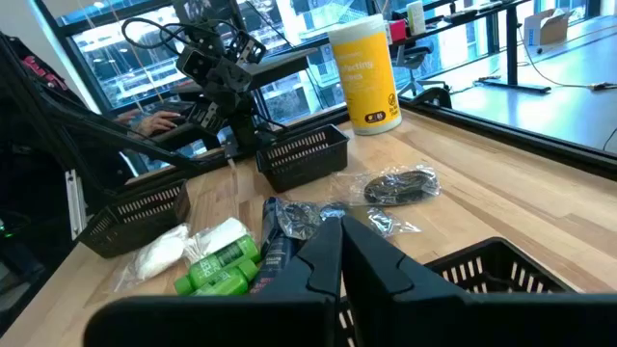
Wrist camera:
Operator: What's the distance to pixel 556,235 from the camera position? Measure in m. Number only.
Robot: 0.287
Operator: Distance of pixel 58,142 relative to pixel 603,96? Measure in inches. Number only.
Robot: 131.0
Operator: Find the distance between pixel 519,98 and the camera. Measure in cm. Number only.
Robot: 287.0
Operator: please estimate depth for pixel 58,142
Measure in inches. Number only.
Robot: 25.0
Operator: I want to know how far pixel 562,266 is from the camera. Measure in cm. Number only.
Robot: 25.8
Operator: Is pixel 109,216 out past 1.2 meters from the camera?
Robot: no
